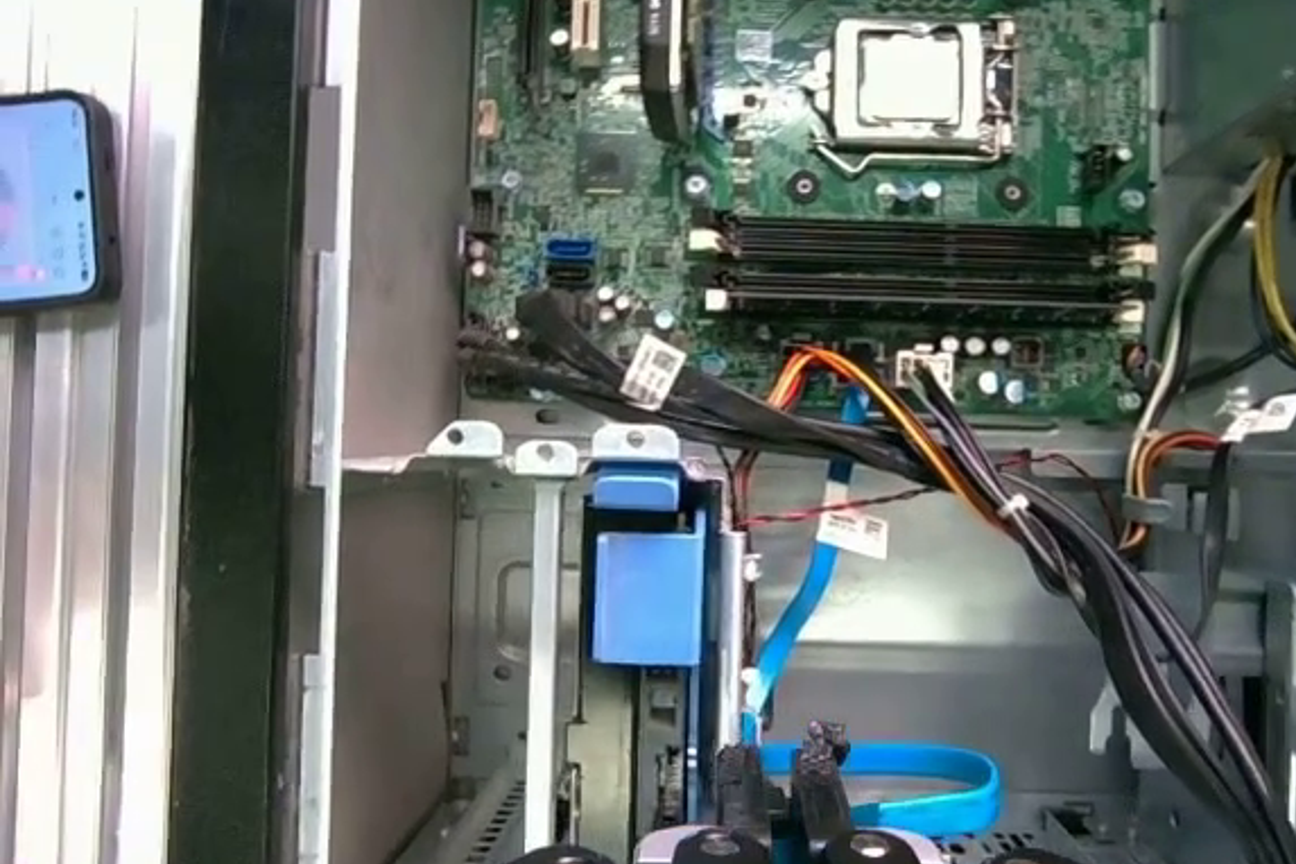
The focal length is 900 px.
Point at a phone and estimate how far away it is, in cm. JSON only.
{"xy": [53, 200], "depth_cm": 32.4}
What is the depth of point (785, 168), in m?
0.320
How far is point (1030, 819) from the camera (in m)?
0.325
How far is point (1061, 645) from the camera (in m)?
0.334
